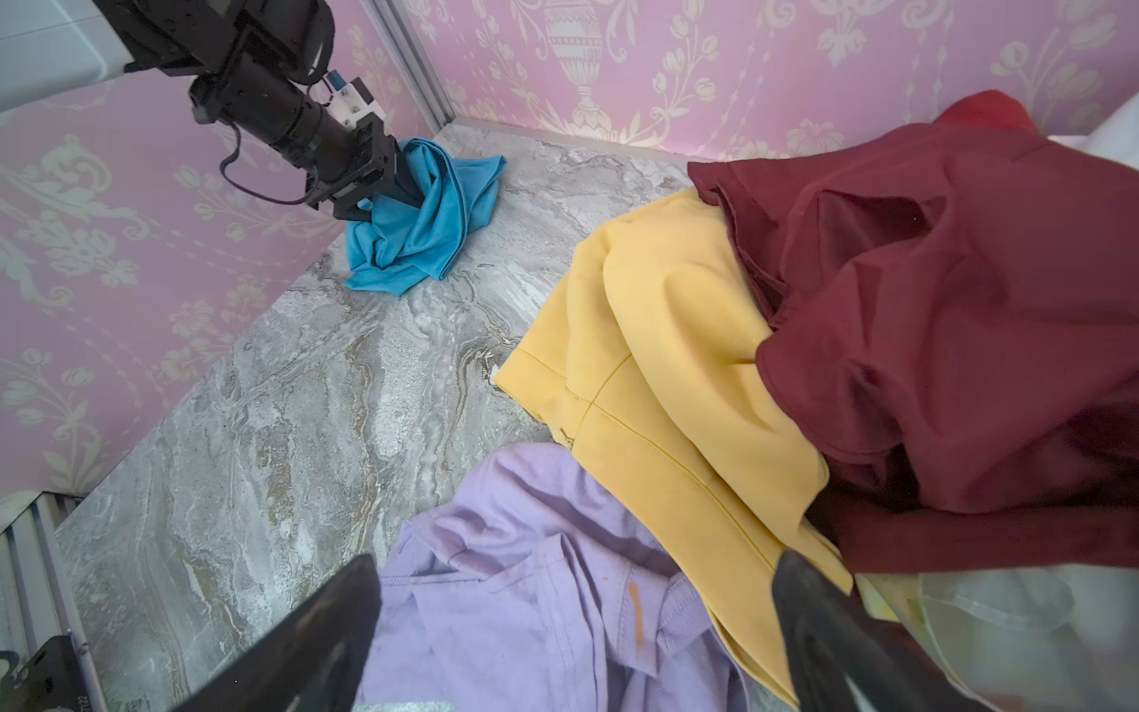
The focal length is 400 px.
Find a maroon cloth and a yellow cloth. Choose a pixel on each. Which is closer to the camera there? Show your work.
Maroon cloth: at (939, 250), depth ≈ 14.5 cm
Yellow cloth: at (638, 399), depth ≈ 26.1 cm
Depths: 14.5 < 26.1
Answer: maroon cloth
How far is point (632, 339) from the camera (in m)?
0.25
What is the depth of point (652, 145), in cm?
52.2
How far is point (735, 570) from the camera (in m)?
0.20
